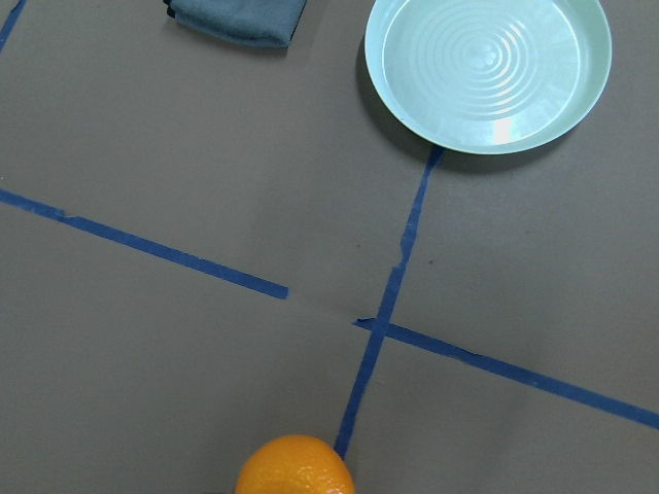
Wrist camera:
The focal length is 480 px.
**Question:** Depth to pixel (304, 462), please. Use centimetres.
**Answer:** About 28.8 centimeters.

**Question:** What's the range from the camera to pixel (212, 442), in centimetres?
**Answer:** The camera is 33.9 centimeters from pixel (212, 442).

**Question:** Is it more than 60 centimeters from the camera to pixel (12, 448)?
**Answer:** Nope.

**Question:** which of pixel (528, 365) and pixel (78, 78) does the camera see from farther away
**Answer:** Pixel (78, 78).

